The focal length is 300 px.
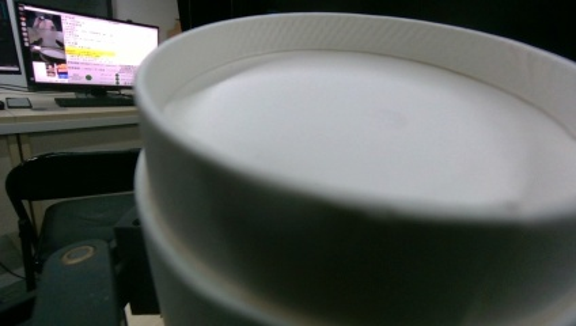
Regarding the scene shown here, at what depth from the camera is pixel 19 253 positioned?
1.28 meters

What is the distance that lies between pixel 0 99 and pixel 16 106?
0.11 m

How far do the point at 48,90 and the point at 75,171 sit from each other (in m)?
0.93

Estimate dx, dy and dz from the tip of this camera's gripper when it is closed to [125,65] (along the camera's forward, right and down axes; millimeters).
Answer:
(1477, -892, -536)

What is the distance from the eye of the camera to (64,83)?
1.44 metres

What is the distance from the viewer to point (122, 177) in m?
0.93

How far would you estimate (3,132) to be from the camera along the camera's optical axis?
1097mm

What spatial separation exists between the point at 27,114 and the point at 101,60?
48.9cm

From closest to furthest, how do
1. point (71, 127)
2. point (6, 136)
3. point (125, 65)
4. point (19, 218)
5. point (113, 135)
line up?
point (19, 218) < point (6, 136) < point (71, 127) < point (113, 135) < point (125, 65)

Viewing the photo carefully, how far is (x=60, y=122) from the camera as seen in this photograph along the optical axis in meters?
1.22

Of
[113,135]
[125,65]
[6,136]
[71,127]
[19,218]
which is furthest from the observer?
[125,65]

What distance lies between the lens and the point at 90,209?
1139 millimetres

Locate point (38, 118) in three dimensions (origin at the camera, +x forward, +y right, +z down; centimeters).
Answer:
(116.8, -99.7, -17.8)

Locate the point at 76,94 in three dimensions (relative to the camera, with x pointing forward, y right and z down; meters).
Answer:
(1.523, -1.102, -0.359)

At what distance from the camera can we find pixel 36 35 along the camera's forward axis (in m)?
1.31

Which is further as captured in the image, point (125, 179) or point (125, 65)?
point (125, 65)

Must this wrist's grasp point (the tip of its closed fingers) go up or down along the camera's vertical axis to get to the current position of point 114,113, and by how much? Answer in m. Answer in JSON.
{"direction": "up", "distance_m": 0.243}

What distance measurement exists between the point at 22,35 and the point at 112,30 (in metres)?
0.36

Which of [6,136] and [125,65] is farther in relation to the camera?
[125,65]

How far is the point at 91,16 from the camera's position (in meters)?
1.42

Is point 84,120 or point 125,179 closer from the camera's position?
point 125,179

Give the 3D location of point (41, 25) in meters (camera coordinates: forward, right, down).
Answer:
(1.305, -1.099, -0.616)

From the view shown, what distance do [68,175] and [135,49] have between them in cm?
102.3

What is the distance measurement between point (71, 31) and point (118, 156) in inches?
37.27

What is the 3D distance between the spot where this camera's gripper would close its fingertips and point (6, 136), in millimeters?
1479

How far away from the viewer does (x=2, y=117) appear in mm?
1092
